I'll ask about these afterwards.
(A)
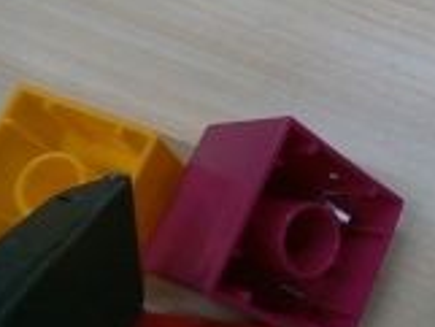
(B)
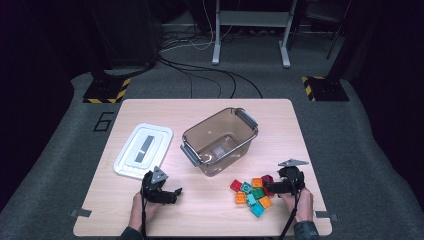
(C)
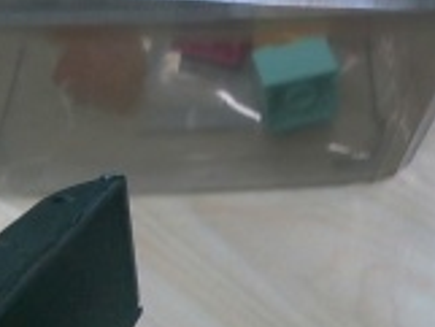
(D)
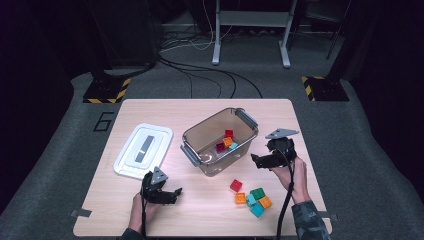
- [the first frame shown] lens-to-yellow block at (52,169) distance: 11.9 cm
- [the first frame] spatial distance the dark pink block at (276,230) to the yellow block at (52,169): 4.6 cm
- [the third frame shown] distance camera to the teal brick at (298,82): 16.8 cm
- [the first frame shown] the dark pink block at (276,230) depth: 9.9 cm
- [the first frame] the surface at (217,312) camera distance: 12.0 cm
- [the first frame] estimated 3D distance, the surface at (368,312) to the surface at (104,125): 6.3 cm
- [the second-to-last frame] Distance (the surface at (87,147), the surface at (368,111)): 9.8 cm
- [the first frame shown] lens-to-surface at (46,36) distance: 15.8 cm
